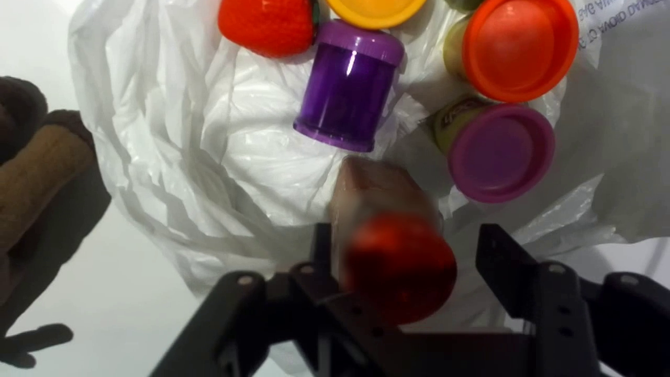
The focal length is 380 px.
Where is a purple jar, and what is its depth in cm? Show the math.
Position in the image: (359, 54)
Edge pixels: (310, 74), (387, 97)
Size in the image = √((387 - 310)² + (97 - 74)²) = 80 px
Actual size ≈ 4.1 cm
Depth = focal length · actual size / size in the image = 380 · 4.1 / 80 = 19.5 cm
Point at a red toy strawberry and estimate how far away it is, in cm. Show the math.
Position in the image: (268, 25)
Edge pixels: (219, 28), (315, 28)
Size in the image = 315 - 219 = 96 px
Actual size ≈ 4.6 cm
Depth = focal length · actual size / size in the image = 380 · 4.6 / 96 = 18.2 cm
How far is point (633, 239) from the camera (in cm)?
19.2
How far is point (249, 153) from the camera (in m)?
0.234
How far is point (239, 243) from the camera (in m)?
0.204
